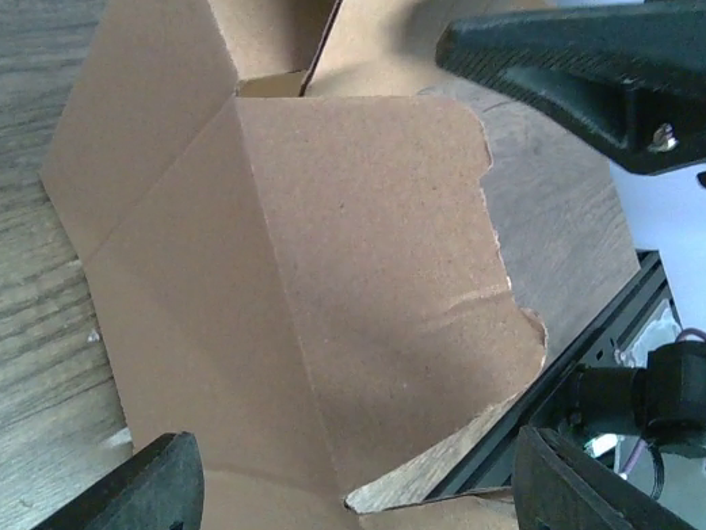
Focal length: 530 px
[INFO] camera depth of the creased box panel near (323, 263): 12 centimeters
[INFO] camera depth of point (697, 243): 69 centimeters
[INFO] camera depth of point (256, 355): 14 centimeters
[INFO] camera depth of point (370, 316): 11 centimeters
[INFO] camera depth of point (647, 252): 73 centimeters
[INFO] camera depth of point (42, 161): 25 centimeters
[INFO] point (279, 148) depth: 12 centimeters
